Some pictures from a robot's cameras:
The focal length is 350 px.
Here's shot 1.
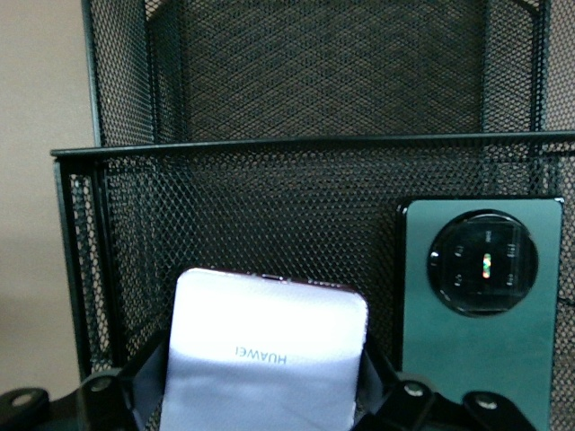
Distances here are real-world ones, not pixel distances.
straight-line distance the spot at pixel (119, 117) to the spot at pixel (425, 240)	6 inches.
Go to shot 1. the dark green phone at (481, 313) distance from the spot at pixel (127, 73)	8 inches.
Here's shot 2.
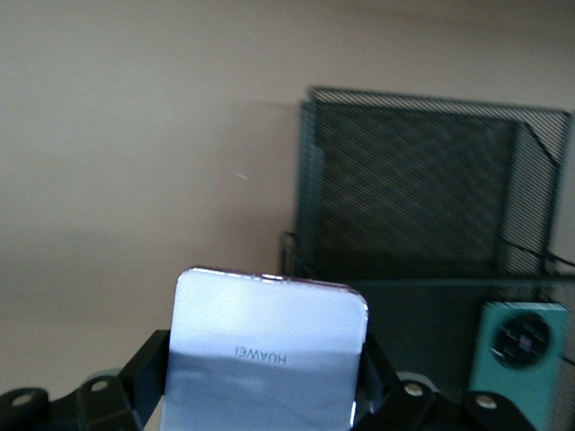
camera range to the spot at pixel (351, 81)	14 inches.
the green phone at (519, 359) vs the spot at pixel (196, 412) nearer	The spot at pixel (196, 412).
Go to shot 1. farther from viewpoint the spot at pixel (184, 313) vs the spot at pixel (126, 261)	The spot at pixel (126, 261).
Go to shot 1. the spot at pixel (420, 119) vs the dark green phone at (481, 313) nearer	The dark green phone at (481, 313).
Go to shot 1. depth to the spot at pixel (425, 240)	6 inches.
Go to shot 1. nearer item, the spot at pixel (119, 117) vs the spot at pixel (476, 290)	The spot at pixel (476, 290).
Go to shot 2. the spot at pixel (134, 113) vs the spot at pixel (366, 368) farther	The spot at pixel (134, 113).
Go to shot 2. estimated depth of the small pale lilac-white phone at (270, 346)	5 inches.
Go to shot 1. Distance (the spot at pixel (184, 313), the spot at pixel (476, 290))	5 inches.
